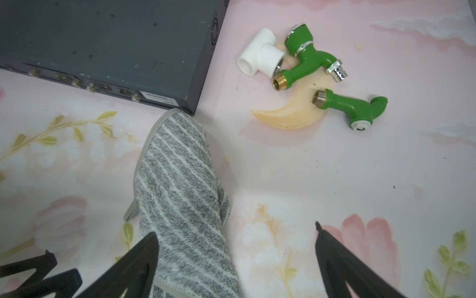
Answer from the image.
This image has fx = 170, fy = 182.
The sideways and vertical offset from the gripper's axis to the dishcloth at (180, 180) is 61 millimeters to the left and 23 millimeters down.
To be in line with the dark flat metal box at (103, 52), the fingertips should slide 192 millimeters to the left.
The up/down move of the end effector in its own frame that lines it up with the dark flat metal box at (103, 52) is 94 millimeters up.
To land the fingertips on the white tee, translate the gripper 34 millimeters to the right, 87 millimeters up and 212 millimeters forward.
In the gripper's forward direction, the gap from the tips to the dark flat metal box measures 204 millimeters.
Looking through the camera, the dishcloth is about 180 millimeters away.
